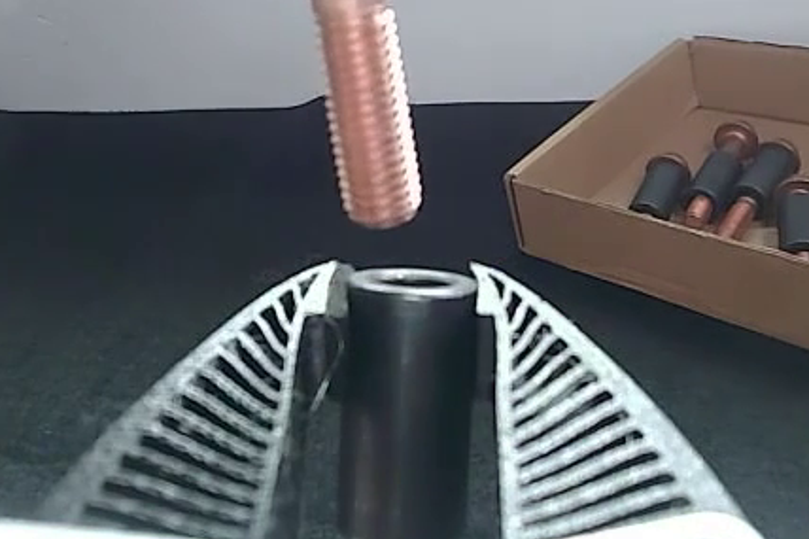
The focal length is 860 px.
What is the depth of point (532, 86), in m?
0.522
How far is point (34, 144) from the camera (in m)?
0.695
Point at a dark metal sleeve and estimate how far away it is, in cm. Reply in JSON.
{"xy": [413, 318], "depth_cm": 12.1}
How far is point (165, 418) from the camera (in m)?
0.096
